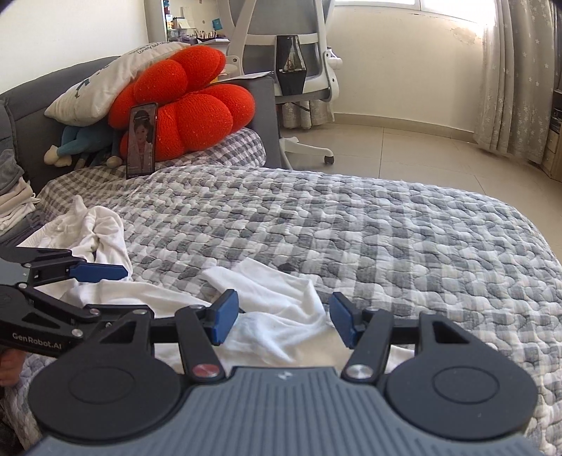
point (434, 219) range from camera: 26cm
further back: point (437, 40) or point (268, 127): point (437, 40)
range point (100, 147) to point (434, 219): 86cm
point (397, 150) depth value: 152cm
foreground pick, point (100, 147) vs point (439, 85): point (100, 147)
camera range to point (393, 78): 169cm
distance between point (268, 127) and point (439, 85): 168cm
